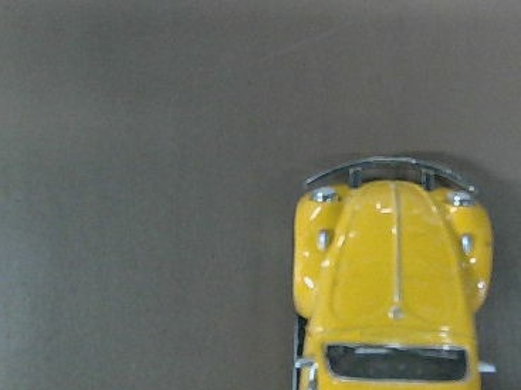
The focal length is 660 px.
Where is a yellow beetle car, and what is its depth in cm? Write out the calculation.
Position in the image: (393, 241)
Edges: (295, 362), (478, 362)
Apparent span = 478 - 295 = 183 px
Real span: about 4.0 cm
Distance from the camera = focal length * real span / apparent span = 660 * 4.0 / 183 = 14.4 cm
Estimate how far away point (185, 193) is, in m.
0.18
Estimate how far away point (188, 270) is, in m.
0.18
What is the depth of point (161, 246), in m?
0.18
